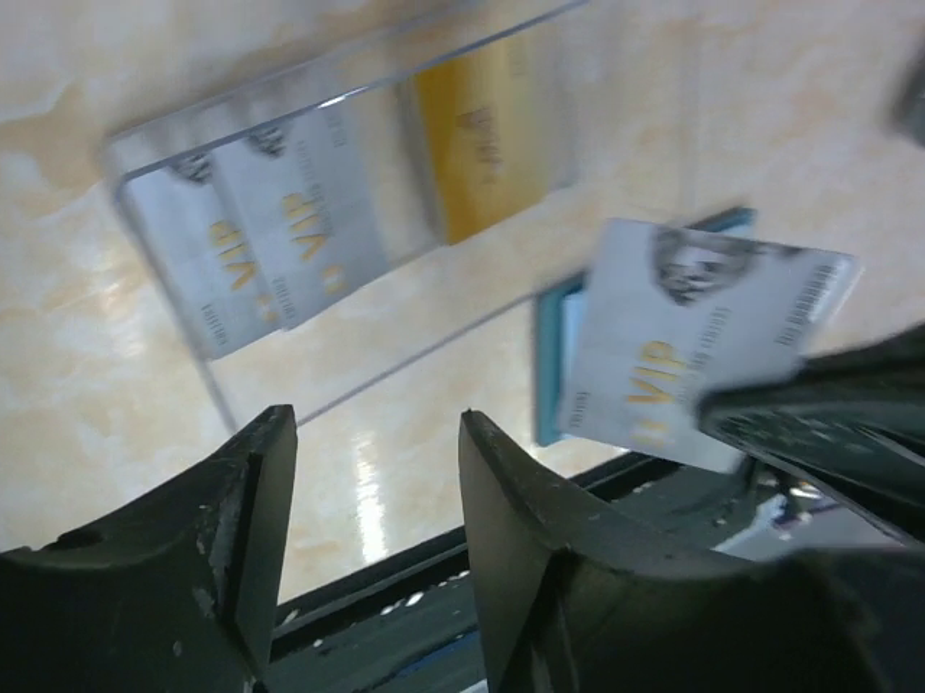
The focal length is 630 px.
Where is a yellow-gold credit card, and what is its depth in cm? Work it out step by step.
Pixel: (476, 93)
Opposite edges: (471, 51), (510, 216)
Apparent span = √((510 − 471)² + (216 − 51)²) = 170 px
Physical span ≈ 6.9 cm
Depth = focal length × physical span ÷ apparent span = 630 × 6.9 ÷ 170 = 25.6 cm
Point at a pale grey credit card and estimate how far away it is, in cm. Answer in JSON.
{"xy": [708, 303], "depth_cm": 15.5}
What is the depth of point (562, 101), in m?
0.28
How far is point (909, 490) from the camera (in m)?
0.16
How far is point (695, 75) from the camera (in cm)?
30.5
